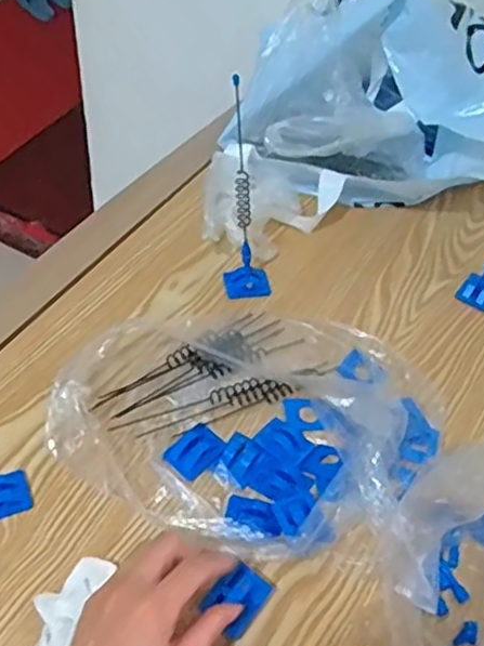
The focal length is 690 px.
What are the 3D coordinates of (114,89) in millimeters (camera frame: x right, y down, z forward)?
(-246, -449, 1340)

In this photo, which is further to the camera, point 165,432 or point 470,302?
point 470,302

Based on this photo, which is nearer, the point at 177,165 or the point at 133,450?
the point at 133,450

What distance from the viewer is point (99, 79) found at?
134.0 centimetres

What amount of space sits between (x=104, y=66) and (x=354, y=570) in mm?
1107

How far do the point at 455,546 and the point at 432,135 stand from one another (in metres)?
0.52

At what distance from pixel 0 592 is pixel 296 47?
61.4cm

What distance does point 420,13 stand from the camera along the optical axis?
75.4cm

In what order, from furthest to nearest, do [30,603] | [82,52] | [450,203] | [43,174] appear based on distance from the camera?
[43,174]
[82,52]
[450,203]
[30,603]

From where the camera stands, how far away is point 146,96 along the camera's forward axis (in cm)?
132.8

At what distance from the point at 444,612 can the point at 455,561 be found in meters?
0.04

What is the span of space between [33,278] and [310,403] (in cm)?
31.2

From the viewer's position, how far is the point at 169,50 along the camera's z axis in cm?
126.2

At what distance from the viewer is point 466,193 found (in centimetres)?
84.0

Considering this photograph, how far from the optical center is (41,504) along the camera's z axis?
0.53m

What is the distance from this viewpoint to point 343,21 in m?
0.76

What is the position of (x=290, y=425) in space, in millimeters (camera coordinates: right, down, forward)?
(42, 88, 590)

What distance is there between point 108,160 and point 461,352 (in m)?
0.96

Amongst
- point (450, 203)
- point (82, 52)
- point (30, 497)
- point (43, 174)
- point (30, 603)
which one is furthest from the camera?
point (43, 174)

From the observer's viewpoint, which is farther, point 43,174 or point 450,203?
point 43,174

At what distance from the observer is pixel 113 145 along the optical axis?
1.40 meters

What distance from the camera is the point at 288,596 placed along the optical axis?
1.625 feet

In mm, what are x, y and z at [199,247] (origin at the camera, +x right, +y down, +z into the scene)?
(-45, -80, 733)
